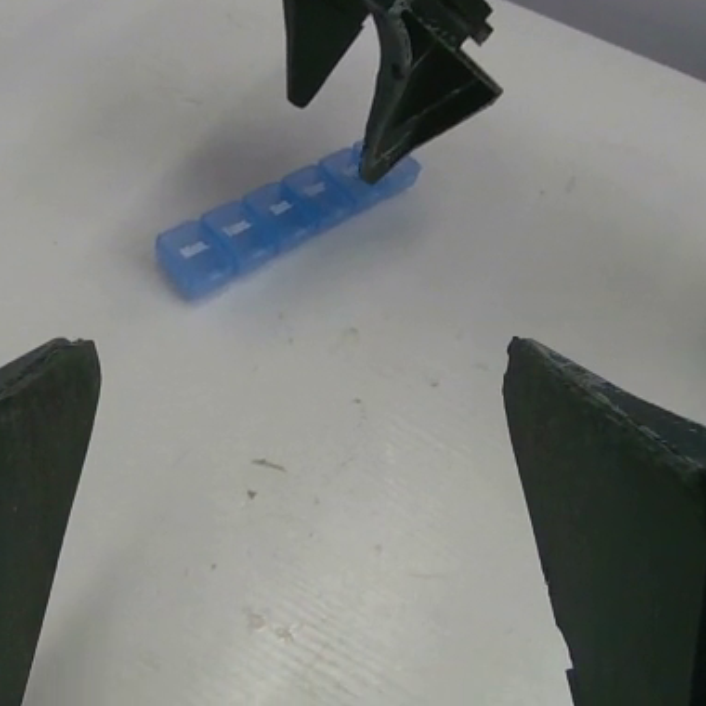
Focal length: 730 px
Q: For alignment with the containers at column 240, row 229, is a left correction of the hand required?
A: Yep
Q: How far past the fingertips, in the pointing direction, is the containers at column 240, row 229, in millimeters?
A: Roughly 188 millimeters
